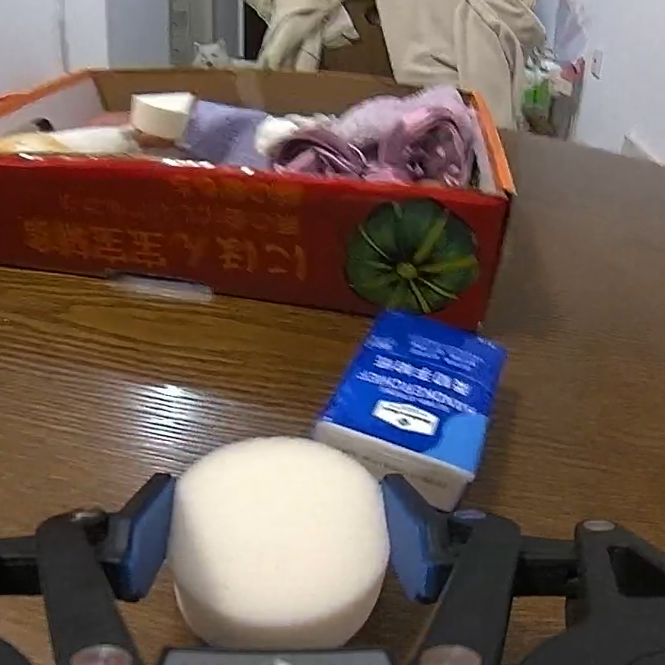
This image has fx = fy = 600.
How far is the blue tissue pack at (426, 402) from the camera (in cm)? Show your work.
Actual size ≈ 5.4 cm
Opposite edges: (350, 361), (486, 435)
Size in the image = √((486 - 350)² + (435 - 361)²) = 155 px
Distance from the camera = focal length · actual size / size in the image = 600 · 5.4 / 155 = 20.9 cm
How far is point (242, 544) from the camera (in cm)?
11.3
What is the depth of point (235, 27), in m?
4.171
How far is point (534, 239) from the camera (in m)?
0.355
